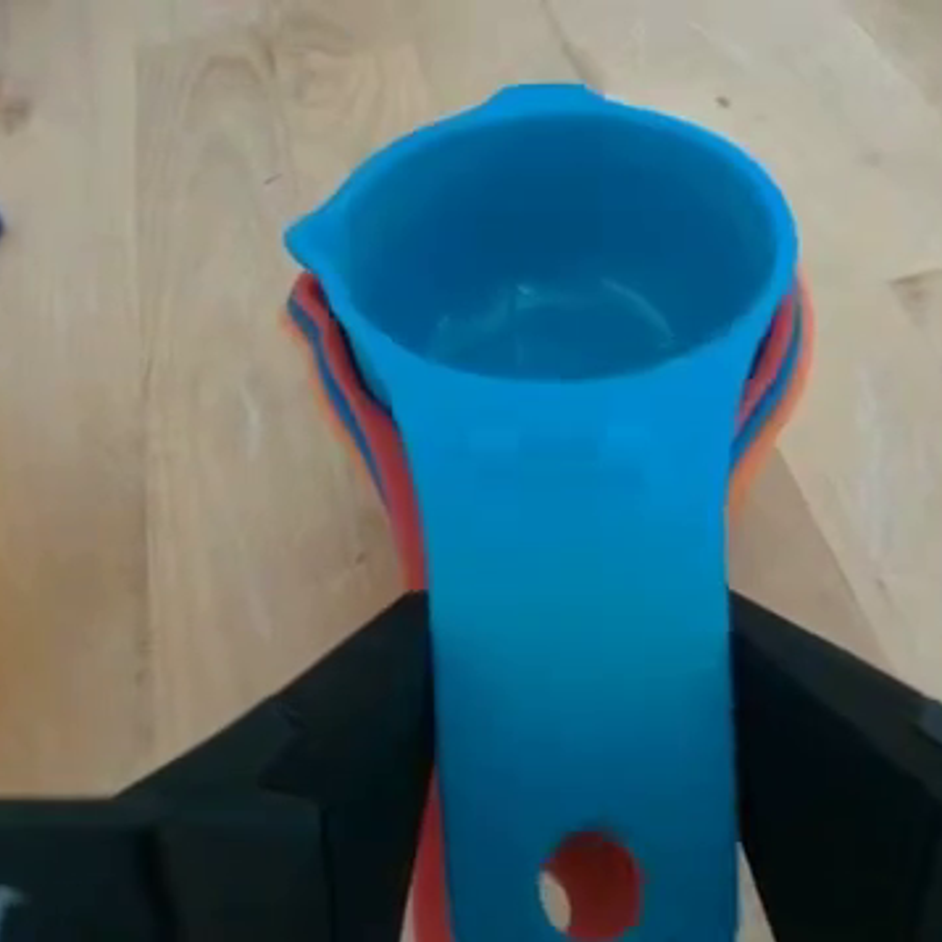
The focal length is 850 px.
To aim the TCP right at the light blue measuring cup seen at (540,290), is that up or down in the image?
Up.
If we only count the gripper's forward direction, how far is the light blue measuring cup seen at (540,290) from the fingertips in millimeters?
47 millimeters.
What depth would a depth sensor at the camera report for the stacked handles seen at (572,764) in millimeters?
85 millimeters.
